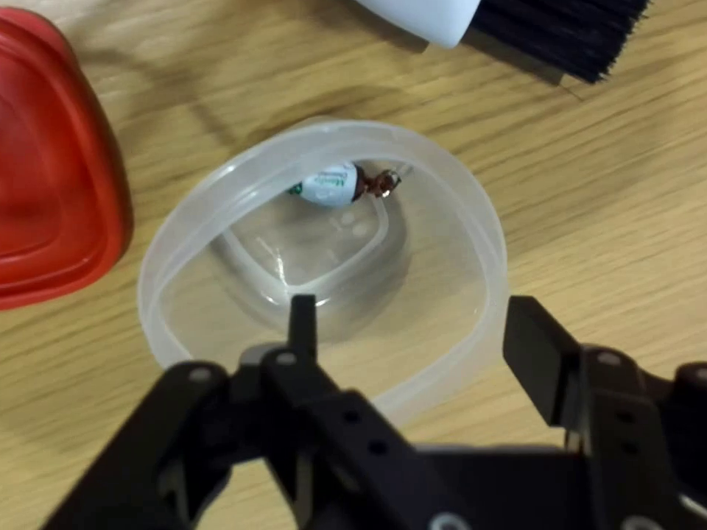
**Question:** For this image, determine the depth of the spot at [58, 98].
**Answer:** 18.0 centimeters

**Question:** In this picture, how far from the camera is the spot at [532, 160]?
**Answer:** 25.4 centimeters

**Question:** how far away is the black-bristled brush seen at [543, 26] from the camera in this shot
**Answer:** 20.9 centimeters

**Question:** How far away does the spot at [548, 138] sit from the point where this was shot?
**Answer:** 24.9 centimeters

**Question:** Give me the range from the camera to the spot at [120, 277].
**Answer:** 23.5 centimeters

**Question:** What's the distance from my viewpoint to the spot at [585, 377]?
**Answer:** 11.9 centimeters

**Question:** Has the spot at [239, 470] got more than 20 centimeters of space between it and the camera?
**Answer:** yes

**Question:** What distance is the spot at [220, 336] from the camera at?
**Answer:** 26.3 centimeters

